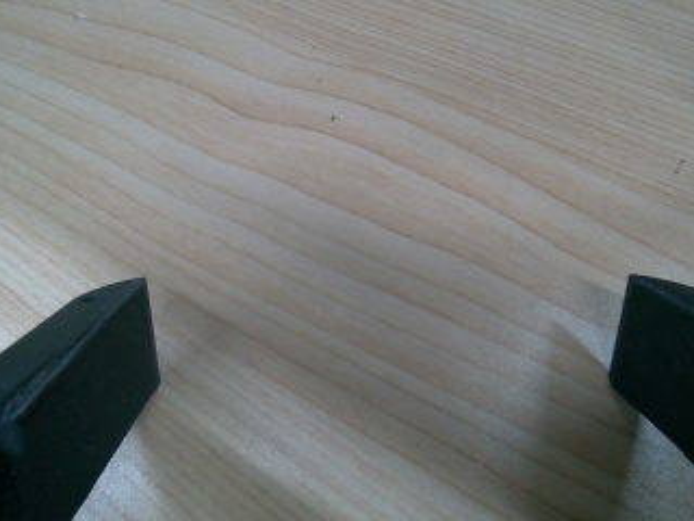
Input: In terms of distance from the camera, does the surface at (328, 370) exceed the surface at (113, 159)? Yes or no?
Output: no
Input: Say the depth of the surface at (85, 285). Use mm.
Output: 119 millimeters
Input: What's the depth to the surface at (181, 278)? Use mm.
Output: 121 millimeters
